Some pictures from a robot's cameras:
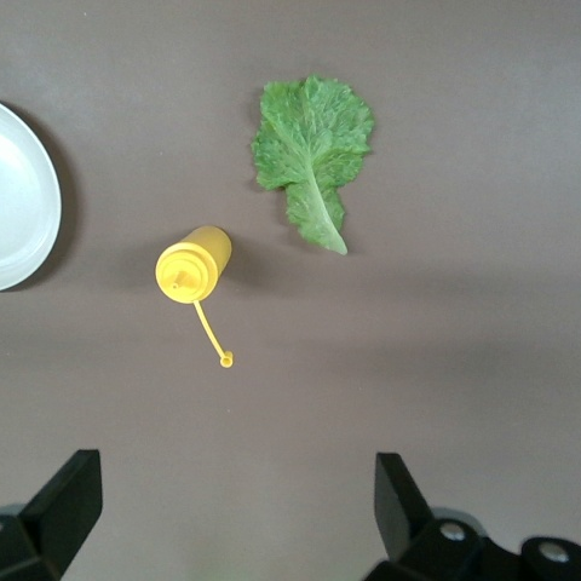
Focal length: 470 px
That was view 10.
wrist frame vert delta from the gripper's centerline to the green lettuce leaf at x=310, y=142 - 0.169 meters up
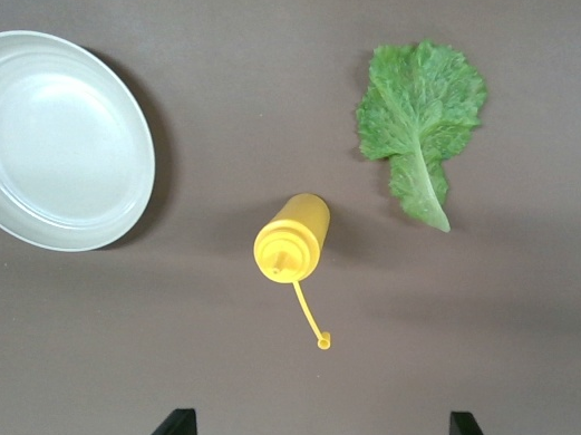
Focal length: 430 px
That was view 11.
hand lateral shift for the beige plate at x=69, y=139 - 0.265 meters left
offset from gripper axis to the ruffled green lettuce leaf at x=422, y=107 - 0.074 meters right, 0.174 meters up
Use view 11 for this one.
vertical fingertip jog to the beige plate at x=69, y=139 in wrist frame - 0.150 meters up
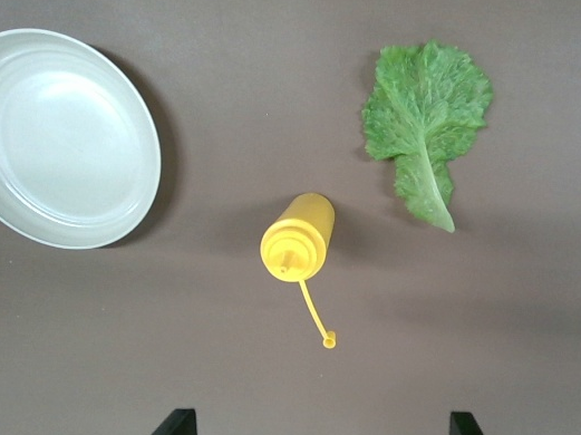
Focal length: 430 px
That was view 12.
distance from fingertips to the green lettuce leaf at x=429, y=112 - 0.314 meters
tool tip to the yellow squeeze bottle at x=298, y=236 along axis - 0.147 meters
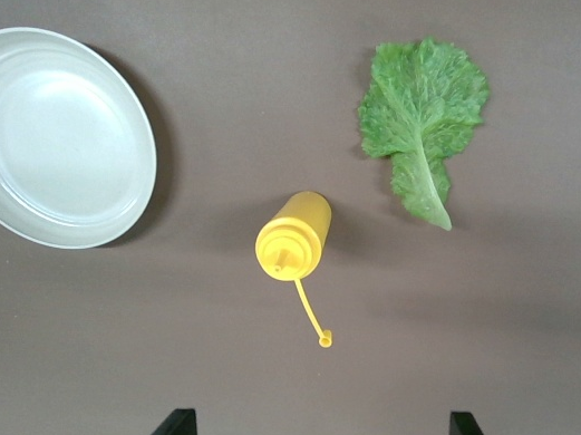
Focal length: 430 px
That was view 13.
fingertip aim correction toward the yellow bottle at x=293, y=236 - 0.031 meters left, 0.063 meters up
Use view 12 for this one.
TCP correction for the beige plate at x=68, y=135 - 0.267 meters left, 0.155 meters up
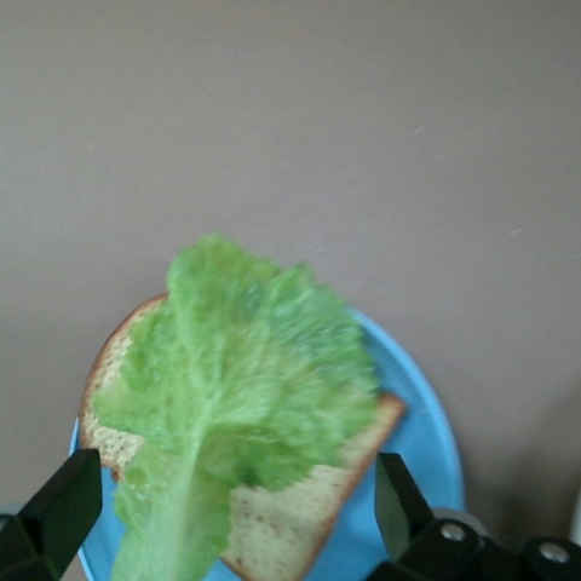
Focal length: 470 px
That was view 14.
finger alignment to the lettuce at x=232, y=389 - 0.006 meters left, 0.016 meters up
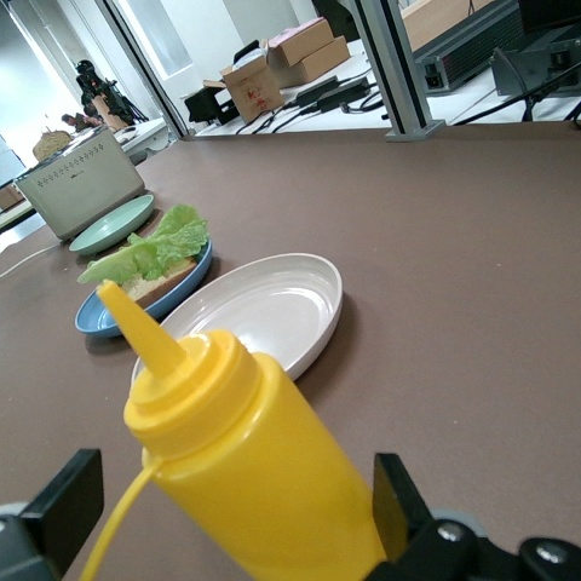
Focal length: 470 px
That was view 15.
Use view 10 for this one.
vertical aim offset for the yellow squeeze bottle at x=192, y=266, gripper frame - 0.057 meters up
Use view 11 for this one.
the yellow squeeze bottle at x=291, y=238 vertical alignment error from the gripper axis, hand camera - 0.061 meters up
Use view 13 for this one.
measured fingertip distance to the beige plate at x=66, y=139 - 0.413 meters
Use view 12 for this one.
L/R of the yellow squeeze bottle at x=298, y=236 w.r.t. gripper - left
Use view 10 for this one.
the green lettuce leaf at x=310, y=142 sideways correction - 0.049 meters right
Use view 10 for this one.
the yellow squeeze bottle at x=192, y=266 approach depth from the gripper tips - 0.193 meters
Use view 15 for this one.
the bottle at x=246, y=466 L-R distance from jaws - 0.004 meters right
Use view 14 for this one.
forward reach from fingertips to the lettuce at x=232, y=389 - 0.033 meters
